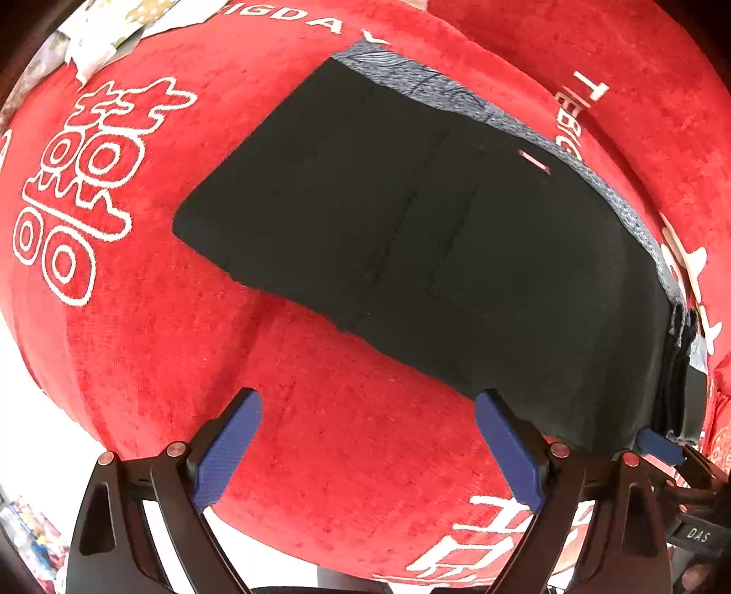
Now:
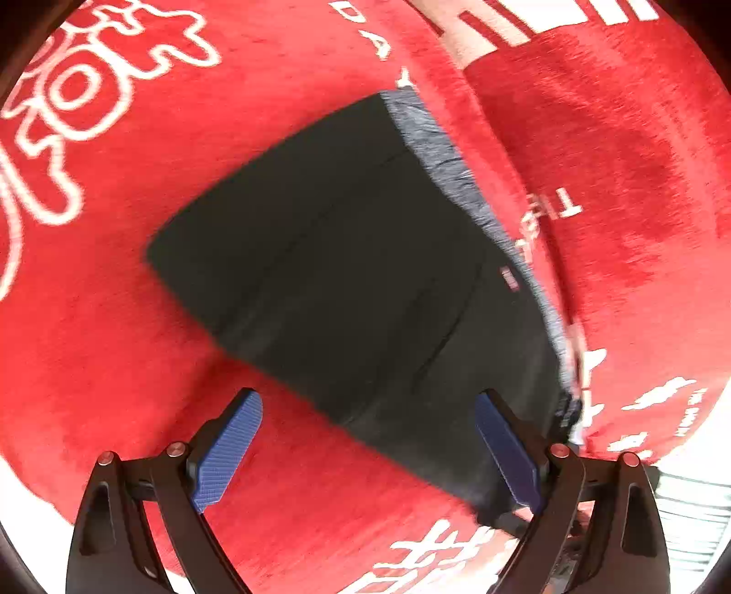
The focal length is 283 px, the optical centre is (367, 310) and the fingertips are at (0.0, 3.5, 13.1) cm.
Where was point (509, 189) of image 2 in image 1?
[526, 93]
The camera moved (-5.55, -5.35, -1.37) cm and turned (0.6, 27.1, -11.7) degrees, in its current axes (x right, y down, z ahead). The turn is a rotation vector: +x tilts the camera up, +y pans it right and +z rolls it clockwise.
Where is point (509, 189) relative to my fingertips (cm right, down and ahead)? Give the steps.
In image 1: (526, 93)
Lens distortion: too large to triangulate
Depth ≈ 24.1 cm
Right of the camera ≈ 14.3 cm
Down from the camera ≈ -12.2 cm
From the fingertips = (right, down, depth) - fingertips = (14.3, -12.2, 24.1) - (0.0, 3.5, 13.1) = (14.3, -15.7, 11.0) cm
Between the fingers? no
